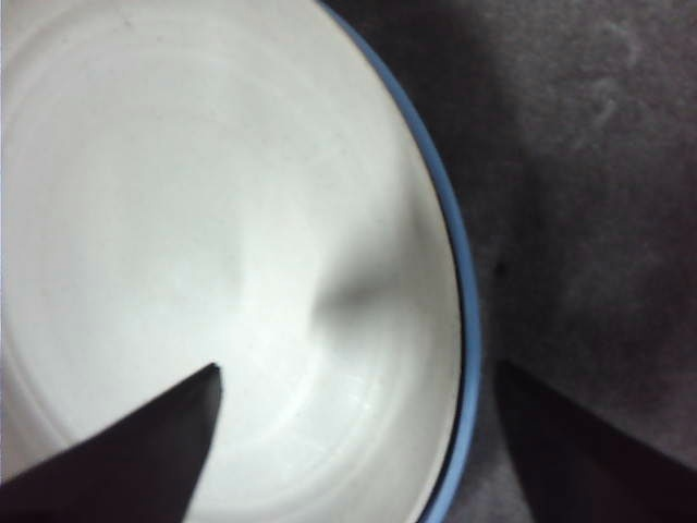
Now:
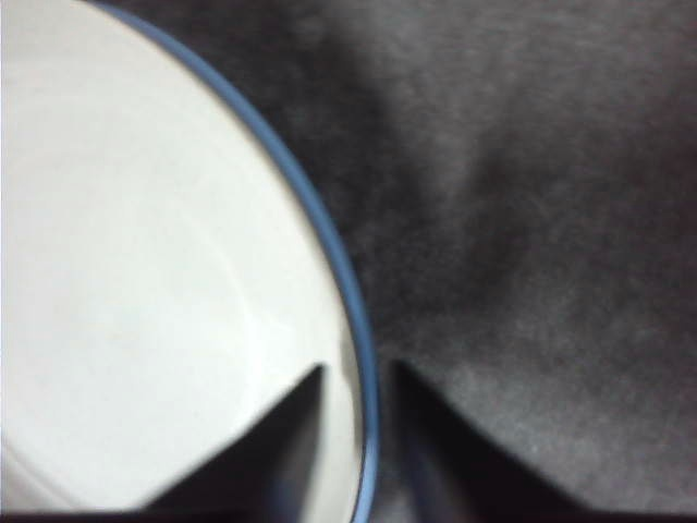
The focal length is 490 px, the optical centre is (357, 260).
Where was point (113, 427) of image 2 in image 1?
out of view
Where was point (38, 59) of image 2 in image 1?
out of view
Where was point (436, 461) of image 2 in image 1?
on the gripper
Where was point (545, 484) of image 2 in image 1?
on the gripper
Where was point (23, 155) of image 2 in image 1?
out of view
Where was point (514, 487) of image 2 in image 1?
on the gripper
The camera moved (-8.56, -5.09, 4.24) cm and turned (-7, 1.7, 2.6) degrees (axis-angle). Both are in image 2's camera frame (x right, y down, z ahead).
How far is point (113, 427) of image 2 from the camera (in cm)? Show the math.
Same point in image 1: out of view, so can't triangulate
Depth ≈ 18.9 cm
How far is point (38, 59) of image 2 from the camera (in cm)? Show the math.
Same point in image 1: out of view, so can't triangulate
Depth ≈ 16.5 cm
